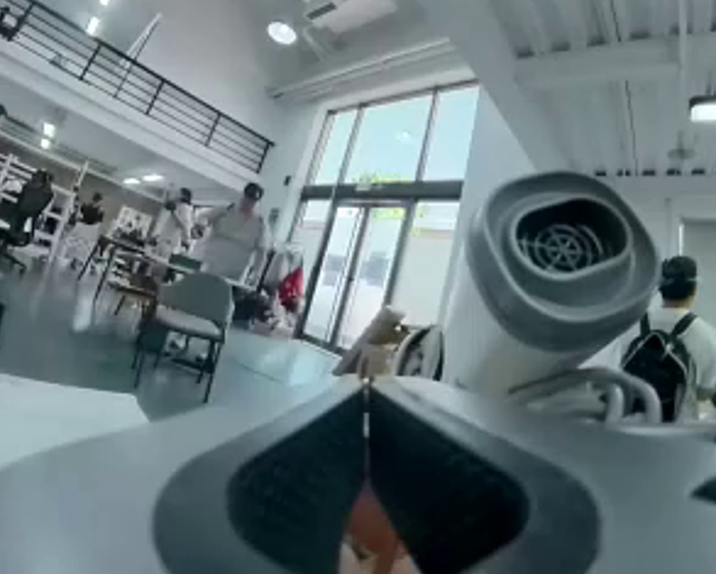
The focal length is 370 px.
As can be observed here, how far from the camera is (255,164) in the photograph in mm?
6665

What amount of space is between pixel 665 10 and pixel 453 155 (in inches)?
137.33

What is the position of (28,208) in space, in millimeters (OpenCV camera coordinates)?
(-3373, -609, 2997)

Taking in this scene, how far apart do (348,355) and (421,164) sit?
2.767 metres

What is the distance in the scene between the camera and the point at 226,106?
6.037 m

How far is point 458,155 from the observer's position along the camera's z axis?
455.0 cm

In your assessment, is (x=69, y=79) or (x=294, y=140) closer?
(x=69, y=79)

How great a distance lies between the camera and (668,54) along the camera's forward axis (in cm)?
130.4

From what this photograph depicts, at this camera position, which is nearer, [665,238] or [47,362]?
[47,362]

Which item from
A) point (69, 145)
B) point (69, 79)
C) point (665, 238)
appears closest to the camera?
point (665, 238)

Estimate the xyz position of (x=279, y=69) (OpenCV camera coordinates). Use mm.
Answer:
(-1638, -4337, 6497)

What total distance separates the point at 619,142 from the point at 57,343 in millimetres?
4399

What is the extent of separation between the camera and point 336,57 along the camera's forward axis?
5.469 meters

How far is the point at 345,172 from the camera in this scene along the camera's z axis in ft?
19.014

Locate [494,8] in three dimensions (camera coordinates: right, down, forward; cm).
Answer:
(75.1, -146.4, 153.3)

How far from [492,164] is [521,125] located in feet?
5.631

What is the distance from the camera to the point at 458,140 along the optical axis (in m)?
4.580

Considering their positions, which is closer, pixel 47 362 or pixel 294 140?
pixel 47 362

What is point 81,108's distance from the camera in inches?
166.56

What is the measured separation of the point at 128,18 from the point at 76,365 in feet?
22.476

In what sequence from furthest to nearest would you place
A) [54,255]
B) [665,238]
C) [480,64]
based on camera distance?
[54,255], [665,238], [480,64]

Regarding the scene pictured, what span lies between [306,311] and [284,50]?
5.066m

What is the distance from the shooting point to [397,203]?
505.8 centimetres
